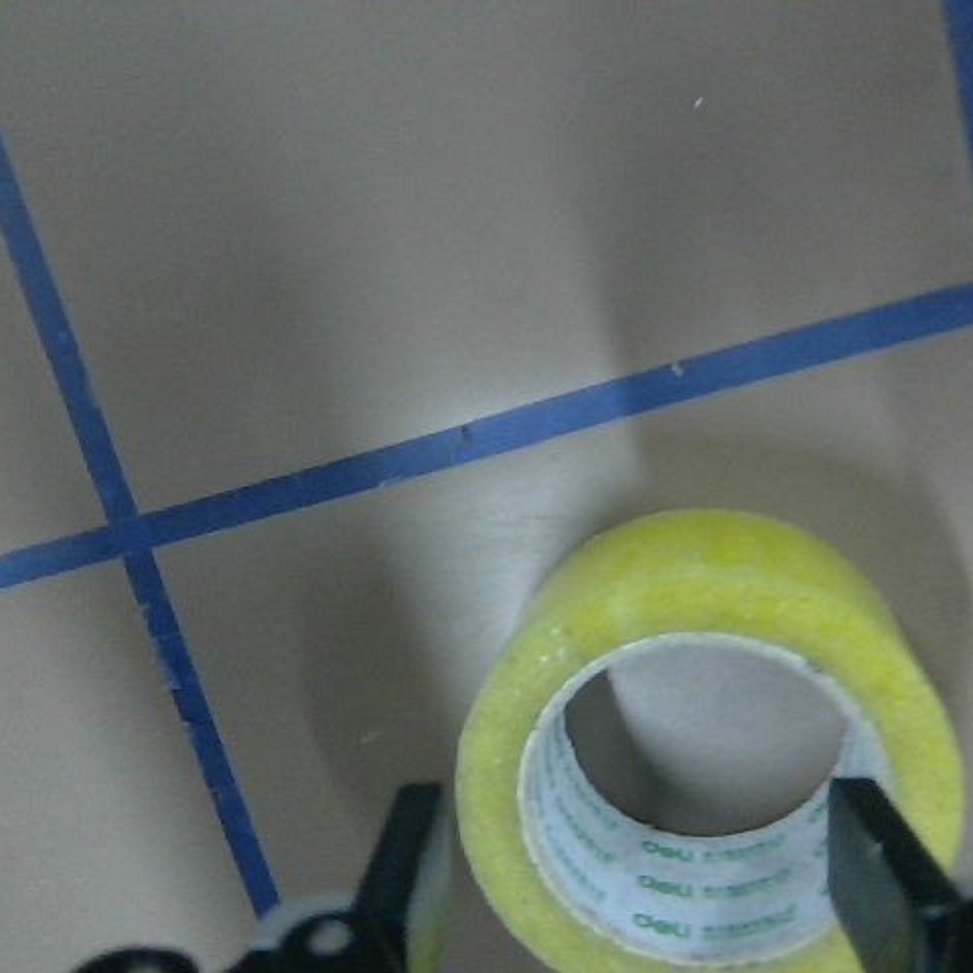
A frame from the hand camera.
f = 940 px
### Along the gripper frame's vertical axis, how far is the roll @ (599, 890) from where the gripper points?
45 millimetres down

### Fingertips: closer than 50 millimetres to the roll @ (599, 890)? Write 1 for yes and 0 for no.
0

